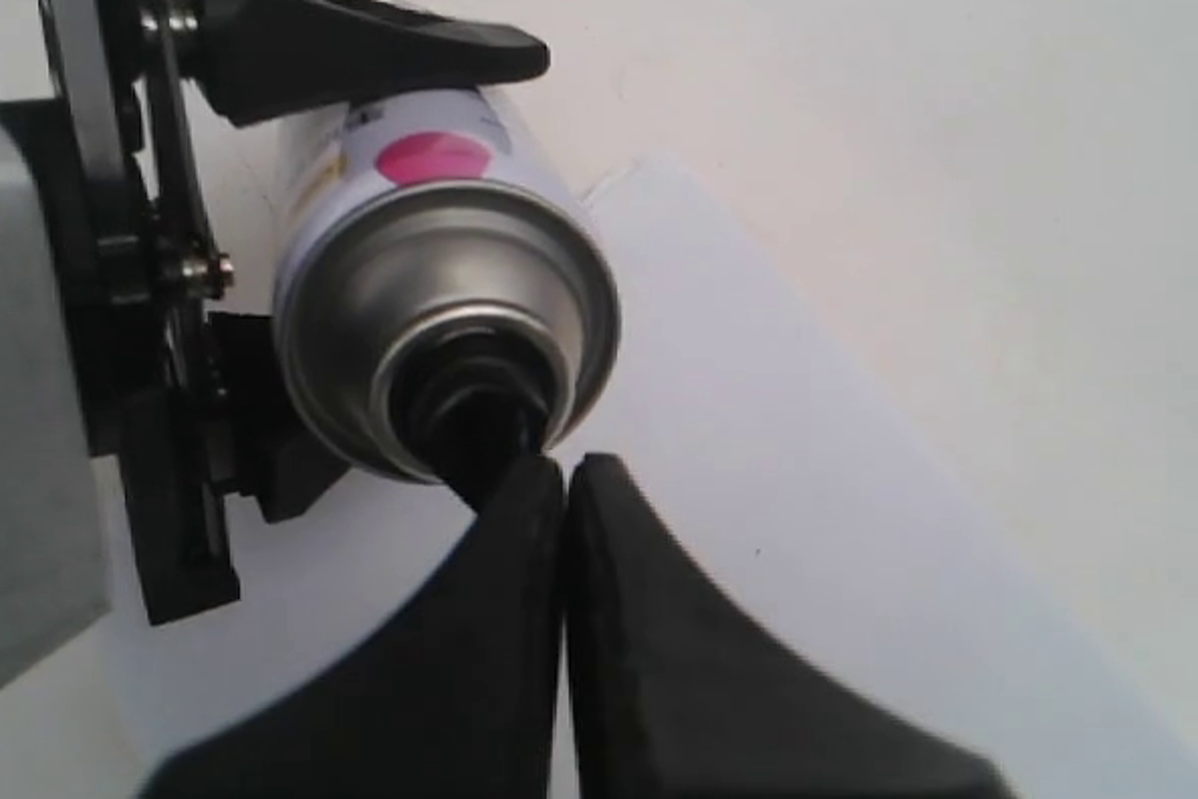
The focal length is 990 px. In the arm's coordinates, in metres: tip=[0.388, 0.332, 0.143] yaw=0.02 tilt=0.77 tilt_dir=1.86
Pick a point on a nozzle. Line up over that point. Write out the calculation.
Nozzle: pixel (476, 408)
Spot straight below the gripper: (690, 647)
Offset right in the image ≈ -0.016 m
Offset up in the image ≈ 0.024 m
Image right, in the arm's axes = (cos(yaw), sin(yaw)) = (cos(0.02), sin(0.02)) = (1.000, 0.020)
Image up, in the arm's axes = (-sin(yaw), cos(yaw)) = (-0.020, 1.000)
Move = offset right · image right + offset up · image up = -0.016 · (1.000, 0.020) + 0.024 · (-0.020, 1.000) = (-0.016, 0.024) m
Target = tip + move = (0.388, 0.332) + (-0.016, 0.024) = (0.372, 0.356) m
Length of the move = √((-0.016)² + 0.024²) = 0.029 m
Lined up before the move (within 0.02 m)? 0.029 ≥ 0.02, so no
